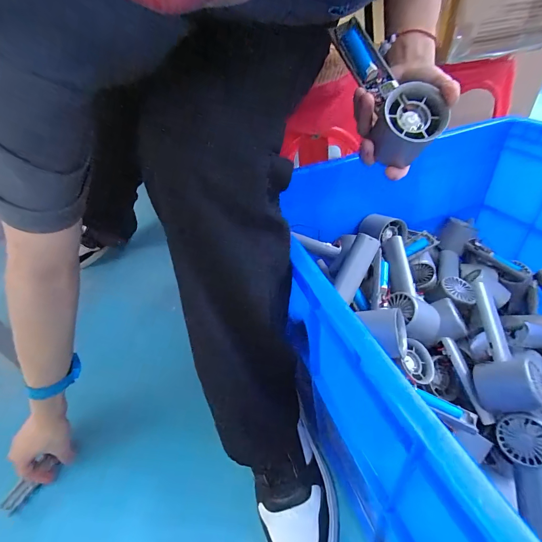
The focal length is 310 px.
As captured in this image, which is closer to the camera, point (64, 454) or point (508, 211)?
point (64, 454)

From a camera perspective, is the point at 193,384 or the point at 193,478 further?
the point at 193,384

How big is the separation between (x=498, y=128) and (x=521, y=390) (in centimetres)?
42.3

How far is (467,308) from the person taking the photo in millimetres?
456

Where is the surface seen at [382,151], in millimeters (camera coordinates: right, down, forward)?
(109, -116, 304)

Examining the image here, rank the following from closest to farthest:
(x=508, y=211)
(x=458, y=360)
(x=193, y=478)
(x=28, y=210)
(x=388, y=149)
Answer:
(x=28, y=210)
(x=388, y=149)
(x=458, y=360)
(x=508, y=211)
(x=193, y=478)

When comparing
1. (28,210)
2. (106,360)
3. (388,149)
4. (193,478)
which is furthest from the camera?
(106,360)

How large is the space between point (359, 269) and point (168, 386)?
544 millimetres

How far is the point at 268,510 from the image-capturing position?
388 millimetres

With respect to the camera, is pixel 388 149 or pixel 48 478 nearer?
pixel 388 149

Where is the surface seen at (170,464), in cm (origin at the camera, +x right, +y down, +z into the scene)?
(-21.0, 40.3, 65.0)

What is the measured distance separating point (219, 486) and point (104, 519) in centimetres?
21.2

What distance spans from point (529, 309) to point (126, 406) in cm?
80.5

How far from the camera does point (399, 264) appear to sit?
45.3 centimetres

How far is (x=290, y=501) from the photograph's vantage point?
0.389 m

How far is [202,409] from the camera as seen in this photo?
711 mm

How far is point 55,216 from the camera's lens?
0.267m

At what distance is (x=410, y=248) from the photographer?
1.596 ft

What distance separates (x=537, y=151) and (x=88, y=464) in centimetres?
97.2

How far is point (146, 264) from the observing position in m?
0.803

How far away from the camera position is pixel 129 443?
653mm

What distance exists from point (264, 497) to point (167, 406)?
0.389m

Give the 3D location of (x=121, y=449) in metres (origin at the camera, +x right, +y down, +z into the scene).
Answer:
(-0.308, 0.367, 0.643)
